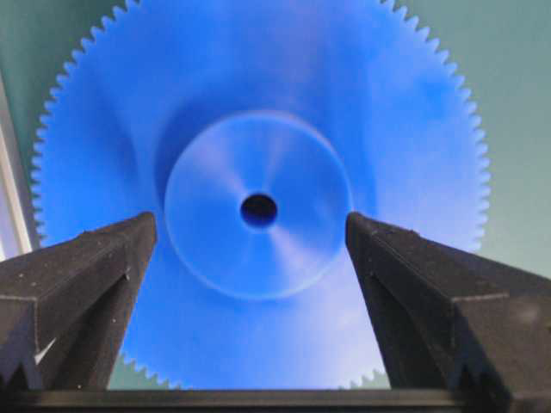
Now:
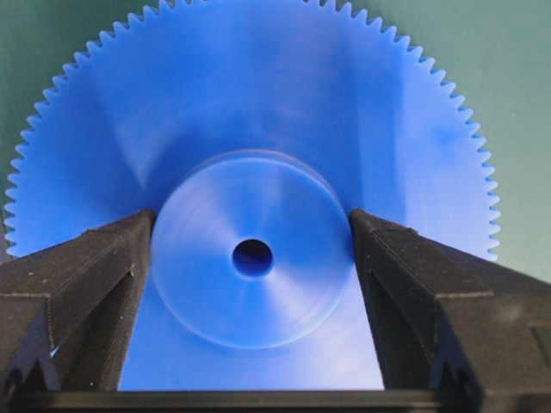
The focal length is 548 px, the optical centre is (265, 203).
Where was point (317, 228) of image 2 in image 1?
[319, 181]
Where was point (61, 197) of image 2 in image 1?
[82, 167]
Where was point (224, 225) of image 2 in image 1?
[232, 182]
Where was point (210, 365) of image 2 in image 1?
[225, 333]
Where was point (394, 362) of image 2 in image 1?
on the gripper
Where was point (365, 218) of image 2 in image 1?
on the gripper
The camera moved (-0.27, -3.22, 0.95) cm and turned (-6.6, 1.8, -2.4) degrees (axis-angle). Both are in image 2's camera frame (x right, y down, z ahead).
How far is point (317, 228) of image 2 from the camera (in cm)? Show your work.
Match in image 1: (319, 181)
Lens distortion: small
With the camera's turn undone = (319, 181) rotated by (6.6, -1.8, 2.4) degrees = (304, 119)
Shift in y = 119 − 228 = -109 px
Pixels from centre = 119 − 203 = -84 px
Depth = (focal length × move down − pixels from centre × move ahead) / shift = (548 × (-3.22) − (-84) × 0.95) / (-109) = (-1764.56 − (-79.8)) / (-109) = -1684.76 / (-109) = 15.5 cm
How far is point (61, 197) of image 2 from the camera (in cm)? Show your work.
Match in image 1: (82, 167)
Lens distortion: small
With the camera's turn undone = (82, 167) rotated by (6.6, -1.8, 2.4) degrees = (63, 94)
Shift in y = 94 − 197 = -103 px
Pixels from centre = 94 − 203 = -109 px
Depth = (focal length × move down − pixels from centre × move ahead) / shift = (548 × (-3.22) − (-109) × 0.95) / (-103) = (-1764.56 − (-103.55)) / (-103) = -1661.01 / (-103) = 16.1 cm
